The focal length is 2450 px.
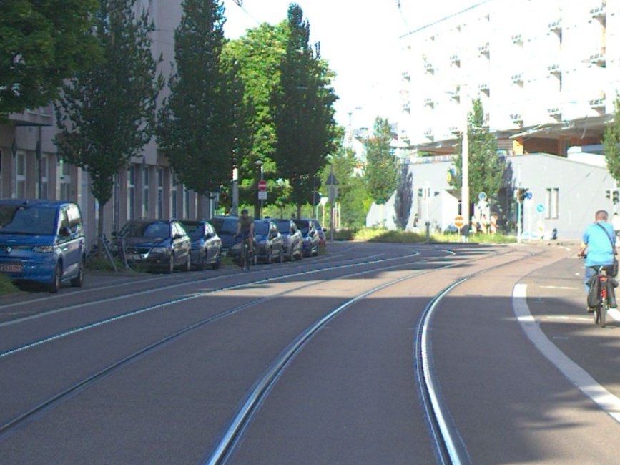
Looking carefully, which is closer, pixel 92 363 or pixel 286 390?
pixel 286 390

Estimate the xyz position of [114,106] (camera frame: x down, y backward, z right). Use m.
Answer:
(-3.23, -63.41, -5.04)

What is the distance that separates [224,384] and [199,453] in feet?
20.0

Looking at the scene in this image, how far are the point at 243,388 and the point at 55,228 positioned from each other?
3054cm

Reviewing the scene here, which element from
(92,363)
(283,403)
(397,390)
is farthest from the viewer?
(92,363)

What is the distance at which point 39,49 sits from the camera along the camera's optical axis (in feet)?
155

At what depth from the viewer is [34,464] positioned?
14801 mm

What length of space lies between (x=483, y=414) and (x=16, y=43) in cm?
3047

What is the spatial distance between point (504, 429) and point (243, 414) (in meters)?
2.07

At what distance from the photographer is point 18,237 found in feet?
166

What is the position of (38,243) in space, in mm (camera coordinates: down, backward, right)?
(233, -50529, -5599)

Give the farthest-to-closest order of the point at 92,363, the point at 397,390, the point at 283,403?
the point at 92,363 → the point at 397,390 → the point at 283,403

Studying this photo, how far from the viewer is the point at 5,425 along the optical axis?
17.5 meters

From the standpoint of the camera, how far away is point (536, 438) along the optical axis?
1686 cm

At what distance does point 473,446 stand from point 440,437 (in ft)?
2.17

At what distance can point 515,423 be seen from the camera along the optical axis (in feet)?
59.3

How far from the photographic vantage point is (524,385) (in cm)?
2210

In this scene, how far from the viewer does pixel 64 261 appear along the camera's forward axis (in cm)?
5055

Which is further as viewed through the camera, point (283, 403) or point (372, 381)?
point (372, 381)

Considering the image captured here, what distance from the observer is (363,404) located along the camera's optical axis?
19667 millimetres

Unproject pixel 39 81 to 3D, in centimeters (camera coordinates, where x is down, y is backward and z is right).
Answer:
(-308, -5005, -552)

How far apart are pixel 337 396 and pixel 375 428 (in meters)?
2.93
